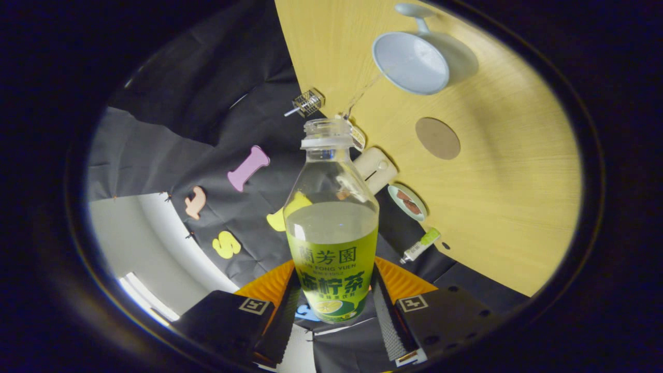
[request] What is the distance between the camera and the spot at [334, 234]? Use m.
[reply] 0.081 metres
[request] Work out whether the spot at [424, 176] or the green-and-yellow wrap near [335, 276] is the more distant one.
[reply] the spot at [424, 176]
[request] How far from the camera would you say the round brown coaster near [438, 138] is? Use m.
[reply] 0.273 metres
